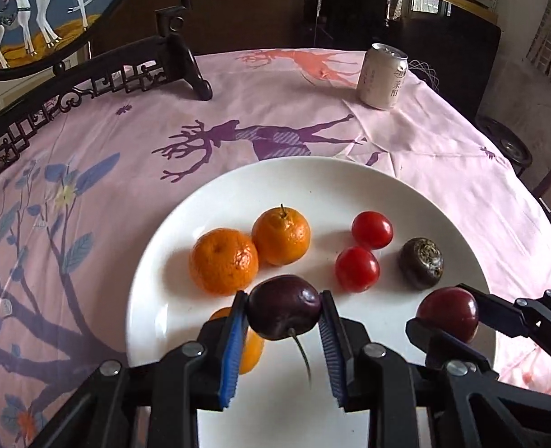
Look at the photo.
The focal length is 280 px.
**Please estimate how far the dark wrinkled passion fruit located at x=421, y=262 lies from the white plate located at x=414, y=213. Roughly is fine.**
5 cm

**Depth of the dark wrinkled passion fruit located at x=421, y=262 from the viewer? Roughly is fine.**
Estimated at 18 cm.

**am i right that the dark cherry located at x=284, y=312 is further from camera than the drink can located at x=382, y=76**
No.

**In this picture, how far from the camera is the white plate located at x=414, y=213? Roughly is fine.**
About 22 cm from the camera.

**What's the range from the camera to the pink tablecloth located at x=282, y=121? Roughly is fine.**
The depth is 32 cm.

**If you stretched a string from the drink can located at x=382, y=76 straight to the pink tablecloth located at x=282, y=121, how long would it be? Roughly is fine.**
They're about 16 cm apart.

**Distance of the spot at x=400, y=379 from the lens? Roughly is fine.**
I'd estimate 6 cm.

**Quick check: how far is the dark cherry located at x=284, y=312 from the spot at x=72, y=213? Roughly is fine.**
I get 24 cm.

